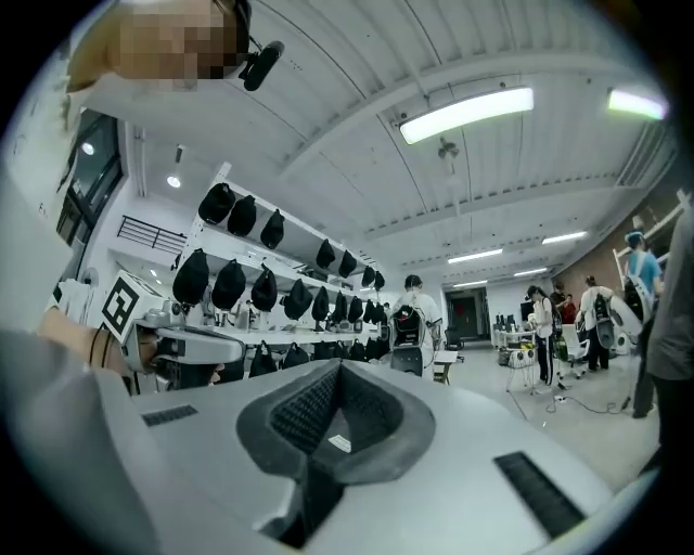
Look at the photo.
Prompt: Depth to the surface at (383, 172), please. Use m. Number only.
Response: 1.83

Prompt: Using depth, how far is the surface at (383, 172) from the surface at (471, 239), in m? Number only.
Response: 2.65

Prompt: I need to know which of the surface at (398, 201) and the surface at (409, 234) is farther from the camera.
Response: surface at (409, 234)

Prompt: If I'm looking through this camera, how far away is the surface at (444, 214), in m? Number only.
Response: 2.29

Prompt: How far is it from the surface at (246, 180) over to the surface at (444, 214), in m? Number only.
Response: 2.99

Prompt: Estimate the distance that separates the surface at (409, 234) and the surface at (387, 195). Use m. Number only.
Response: 1.22

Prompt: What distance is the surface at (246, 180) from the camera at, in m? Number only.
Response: 1.85

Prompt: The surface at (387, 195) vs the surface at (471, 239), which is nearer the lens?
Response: surface at (387, 195)

